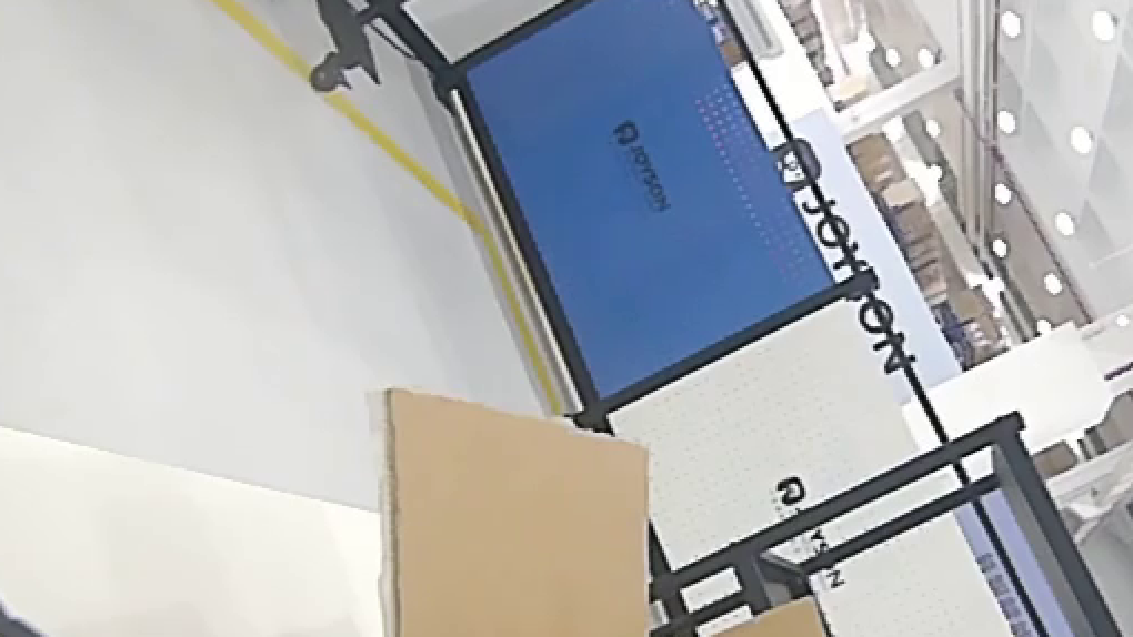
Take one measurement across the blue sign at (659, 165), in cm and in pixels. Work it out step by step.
True span ≈ 85.7 cm
Edge pixels: (527, 229), (752, 122)
Span in the image = √((752 − 527)² + (229 − 122)²) = 249 px
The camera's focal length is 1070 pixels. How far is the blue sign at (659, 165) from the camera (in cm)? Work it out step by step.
Depth = focal length × true span / span in the image = 1070 × 85.7 / 249 = 368.3 cm
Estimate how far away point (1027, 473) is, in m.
1.197
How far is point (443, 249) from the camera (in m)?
3.164
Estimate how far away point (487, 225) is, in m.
3.666
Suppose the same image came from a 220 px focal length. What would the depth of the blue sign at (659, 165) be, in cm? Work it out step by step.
Depth = focal length × true span / span in the image = 220 × 85.7 / 249 = 75.7 cm
